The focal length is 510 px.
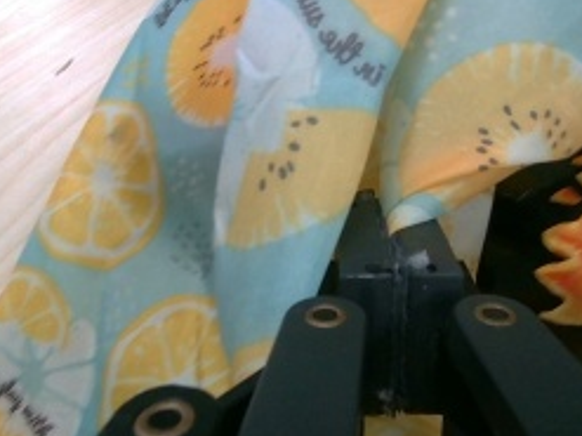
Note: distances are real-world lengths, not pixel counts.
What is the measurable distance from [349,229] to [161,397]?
1.83 inches

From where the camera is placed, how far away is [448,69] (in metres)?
0.10

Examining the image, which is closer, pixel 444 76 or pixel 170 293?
pixel 444 76

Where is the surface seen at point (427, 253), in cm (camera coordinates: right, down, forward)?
(2.3, 0.6, 8.6)

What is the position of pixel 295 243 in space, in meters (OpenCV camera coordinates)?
(0.001, 0.005, 0.093)

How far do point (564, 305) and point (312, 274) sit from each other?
57mm

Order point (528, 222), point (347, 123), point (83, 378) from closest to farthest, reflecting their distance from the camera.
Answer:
1. point (347, 123)
2. point (528, 222)
3. point (83, 378)

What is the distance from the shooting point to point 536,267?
111 millimetres

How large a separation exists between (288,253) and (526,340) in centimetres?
4.4

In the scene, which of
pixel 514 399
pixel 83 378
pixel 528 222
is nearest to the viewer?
pixel 514 399

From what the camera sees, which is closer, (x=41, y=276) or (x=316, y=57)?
(x=316, y=57)

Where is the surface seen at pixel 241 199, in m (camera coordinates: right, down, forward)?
(-0.010, -0.004, 0.103)

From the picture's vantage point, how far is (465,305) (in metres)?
0.07

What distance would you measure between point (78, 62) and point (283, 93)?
0.521 feet

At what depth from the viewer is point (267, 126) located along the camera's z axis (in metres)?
0.10

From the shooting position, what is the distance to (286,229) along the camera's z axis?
0.09 meters

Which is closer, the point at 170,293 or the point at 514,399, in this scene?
the point at 514,399

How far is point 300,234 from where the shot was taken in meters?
0.09

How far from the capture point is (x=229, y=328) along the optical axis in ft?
0.35

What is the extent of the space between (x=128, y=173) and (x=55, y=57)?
84 mm

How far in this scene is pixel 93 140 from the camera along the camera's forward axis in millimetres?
180

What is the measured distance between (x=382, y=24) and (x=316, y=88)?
16 millimetres

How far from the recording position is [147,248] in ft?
0.57
